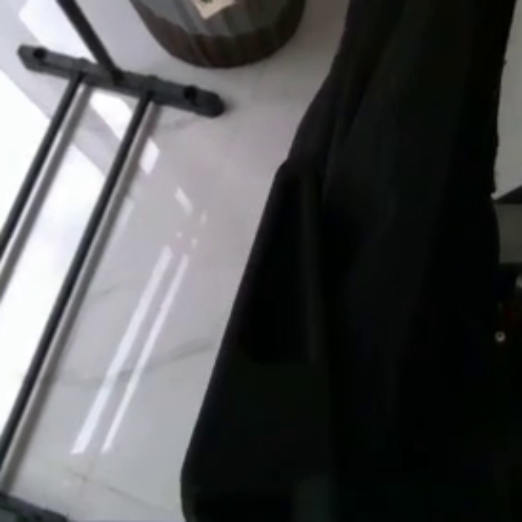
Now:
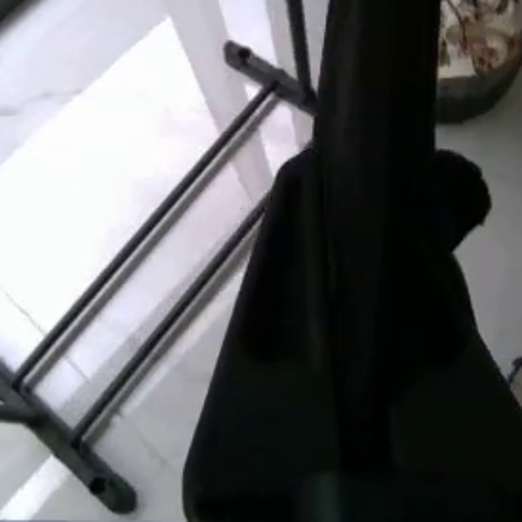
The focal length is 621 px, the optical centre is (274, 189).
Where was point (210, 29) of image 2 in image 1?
[5, 37]
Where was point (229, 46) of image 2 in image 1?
[23, 51]
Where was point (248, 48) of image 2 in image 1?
[42, 47]
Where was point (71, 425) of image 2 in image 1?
out of view
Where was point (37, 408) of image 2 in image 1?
out of view
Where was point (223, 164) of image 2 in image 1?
[55, 169]
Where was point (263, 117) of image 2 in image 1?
[82, 108]
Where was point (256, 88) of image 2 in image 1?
[63, 84]
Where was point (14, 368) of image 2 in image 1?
out of view
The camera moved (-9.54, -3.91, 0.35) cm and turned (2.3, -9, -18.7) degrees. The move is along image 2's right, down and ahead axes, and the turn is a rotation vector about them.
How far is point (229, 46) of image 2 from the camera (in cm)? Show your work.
In image 1: (23, 51)
Lens distortion: small
Corrected for the turn = (23, 51) rotated by (-2.3, 9, 18.7) degrees = (180, 28)
Parallax in x = 180 − 229 = -49 px
Pixels from centre = 180 − 274 = -94 px
Depth = (focal length × move right − pixels from centre × move ahead) ÷ parallax = (621 × (-9.54) − (-94) × 0.35) ÷ (-49) = (-5924.34 − (-32.9)) ÷ (-49) = -5891.44 ÷ (-49) = 120.2 cm
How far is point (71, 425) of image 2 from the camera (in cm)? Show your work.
In image 1: out of view, so can't triangulate
Depth by eye ≈ 96.1 cm
